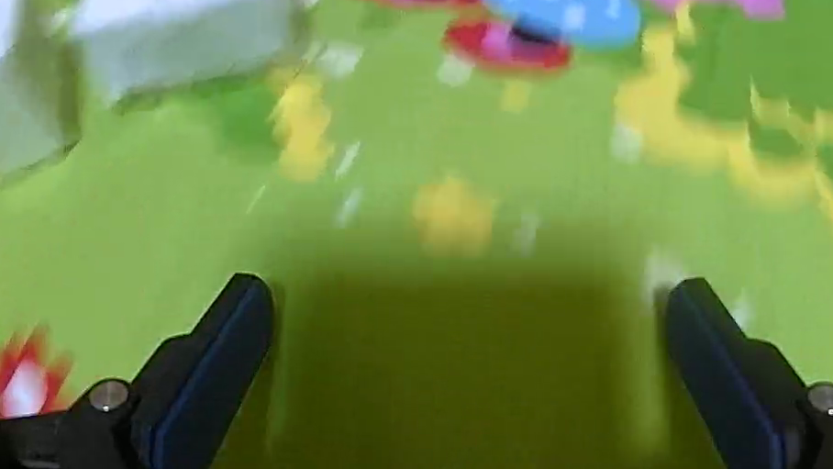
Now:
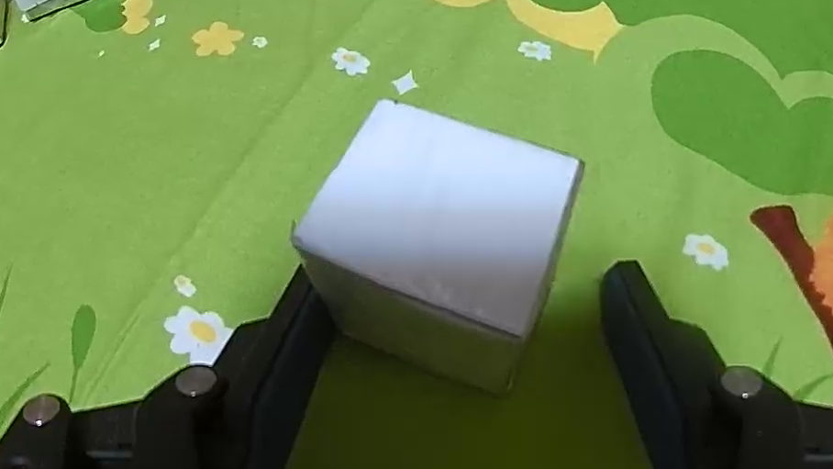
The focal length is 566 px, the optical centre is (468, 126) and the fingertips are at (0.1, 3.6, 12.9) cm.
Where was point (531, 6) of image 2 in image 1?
out of view
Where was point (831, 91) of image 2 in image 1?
out of view
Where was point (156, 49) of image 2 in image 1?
[354, 214]
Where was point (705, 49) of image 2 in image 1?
out of view
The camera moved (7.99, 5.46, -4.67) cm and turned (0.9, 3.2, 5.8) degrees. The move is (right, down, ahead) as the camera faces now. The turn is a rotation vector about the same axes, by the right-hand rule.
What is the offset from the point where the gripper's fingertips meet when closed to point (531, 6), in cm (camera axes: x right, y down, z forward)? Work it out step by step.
Same point in image 1: out of view, so can't triangulate
Estimated depth ~ 18.9 cm
Right of the camera = (x - centre x) * depth / focal length = (531 - 468) * 18.9 / 566 = 2.1 cm
Down from the camera = (y - centre y) * depth / focal length = (6 - 126) * 18.9 / 566 = -4.0 cm
From the fingertips = (right, down, depth) - fingertips = (2.1, -4.0, 18.9) - (0.1, 3.6, 12.9) = (2.0, -7.6, 6.0) cm
Would the fingertips close on that exact spot? no
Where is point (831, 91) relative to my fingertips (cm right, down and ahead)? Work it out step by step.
Same point in image 1: out of view, so can't triangulate
Estimated depth ~ 16.3 cm
Right of the camera ~ 12.3 cm
Down from the camera ~ -1.2 cm
From the fingertips = (right, down, depth) - fingertips = (12.3, -1.2, 16.3) - (0.1, 3.6, 12.9) = (12.2, -4.8, 3.4) cm
Would the fingertips close on that exact spot? no
